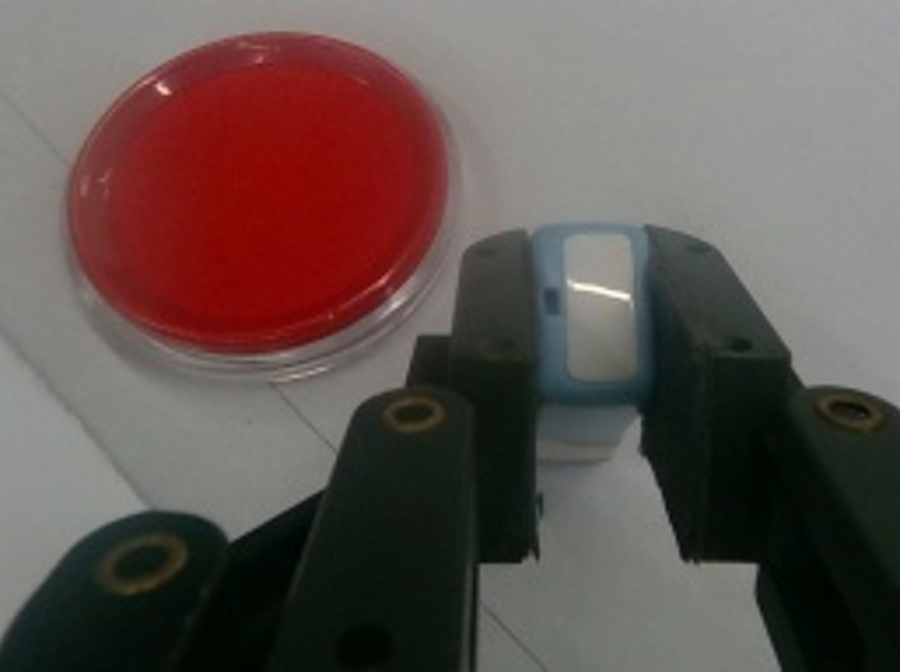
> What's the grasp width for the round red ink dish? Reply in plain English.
roughly 7.5 cm
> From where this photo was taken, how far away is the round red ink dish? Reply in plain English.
The round red ink dish sits about 15.3 cm away.
